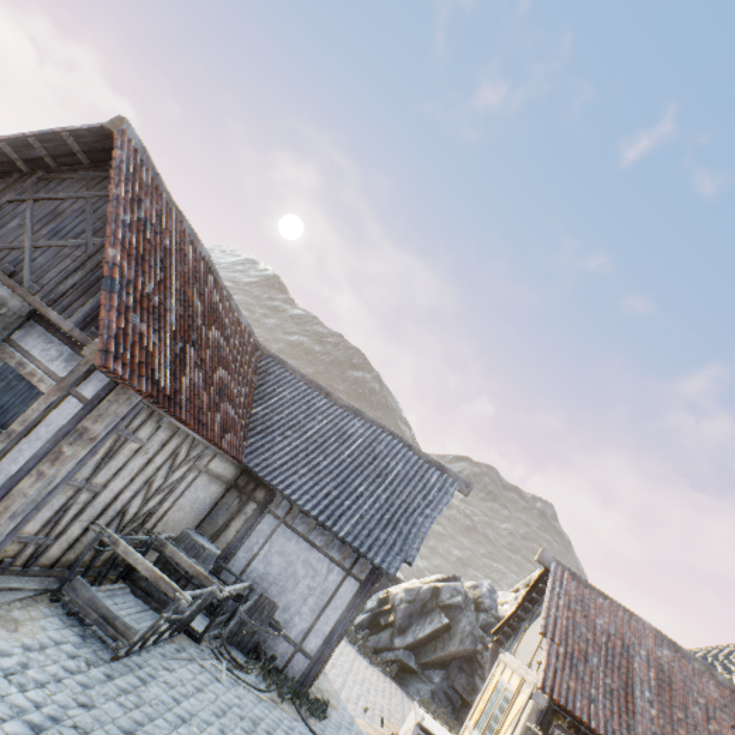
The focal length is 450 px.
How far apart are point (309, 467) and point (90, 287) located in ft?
19.9

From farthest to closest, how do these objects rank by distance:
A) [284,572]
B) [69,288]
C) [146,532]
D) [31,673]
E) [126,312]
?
[284,572], [146,532], [69,288], [126,312], [31,673]

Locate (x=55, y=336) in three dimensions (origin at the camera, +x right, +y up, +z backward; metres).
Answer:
(-4.51, 0.43, -6.96)

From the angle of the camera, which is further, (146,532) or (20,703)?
(146,532)

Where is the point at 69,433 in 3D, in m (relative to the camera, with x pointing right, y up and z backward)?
(-3.96, -0.91, -6.37)

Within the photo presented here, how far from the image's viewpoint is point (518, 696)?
10.1 metres

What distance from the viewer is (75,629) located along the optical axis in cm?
643

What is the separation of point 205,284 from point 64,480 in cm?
499

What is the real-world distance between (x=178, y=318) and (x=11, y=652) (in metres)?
5.03

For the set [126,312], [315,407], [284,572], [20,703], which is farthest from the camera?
[315,407]

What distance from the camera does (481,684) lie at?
16.0 meters

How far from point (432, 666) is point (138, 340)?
55.0 feet

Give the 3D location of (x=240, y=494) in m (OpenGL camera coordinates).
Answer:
(-3.03, -3.11, -11.17)

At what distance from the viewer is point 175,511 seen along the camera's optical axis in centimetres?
954

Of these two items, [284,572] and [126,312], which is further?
[284,572]

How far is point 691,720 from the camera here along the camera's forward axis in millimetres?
9663

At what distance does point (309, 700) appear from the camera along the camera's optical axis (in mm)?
9117

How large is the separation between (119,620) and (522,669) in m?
9.28

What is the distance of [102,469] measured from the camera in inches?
271

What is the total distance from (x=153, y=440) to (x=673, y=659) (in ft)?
43.4

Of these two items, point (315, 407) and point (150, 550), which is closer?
point (150, 550)

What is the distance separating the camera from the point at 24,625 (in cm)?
583

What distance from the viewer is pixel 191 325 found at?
28.8 feet
